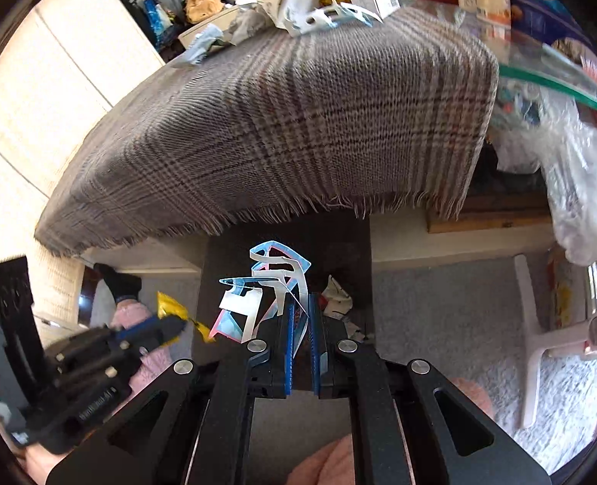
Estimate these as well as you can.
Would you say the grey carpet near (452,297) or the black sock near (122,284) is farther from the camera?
The black sock
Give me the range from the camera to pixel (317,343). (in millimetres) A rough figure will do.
Roughly 84 mm
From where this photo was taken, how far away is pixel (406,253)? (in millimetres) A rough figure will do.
Roughly 386 mm
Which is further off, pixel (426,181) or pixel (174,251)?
Pixel (174,251)
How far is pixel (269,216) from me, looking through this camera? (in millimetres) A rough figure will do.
Roughly 246 mm
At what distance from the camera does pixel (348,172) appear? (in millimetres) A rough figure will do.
Roughly 176 mm
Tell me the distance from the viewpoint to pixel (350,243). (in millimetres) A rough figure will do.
Roughly 224 mm
